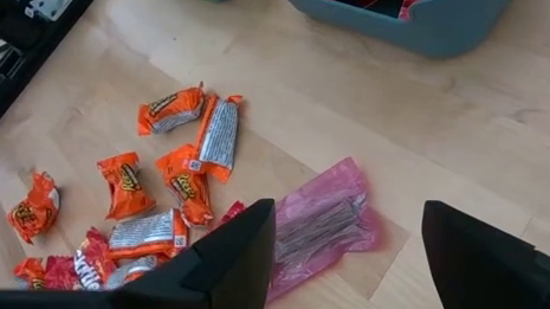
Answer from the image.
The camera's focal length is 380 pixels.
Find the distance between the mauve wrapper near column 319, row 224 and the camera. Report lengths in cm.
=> 26.0 centimeters
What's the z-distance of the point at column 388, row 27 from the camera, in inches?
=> 9.7 inches
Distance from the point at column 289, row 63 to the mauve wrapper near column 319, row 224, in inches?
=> 5.8 inches
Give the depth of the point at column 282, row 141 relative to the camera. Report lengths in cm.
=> 30.7 centimeters
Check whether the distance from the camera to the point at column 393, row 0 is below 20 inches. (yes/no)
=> yes
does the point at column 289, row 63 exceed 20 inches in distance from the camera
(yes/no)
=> no
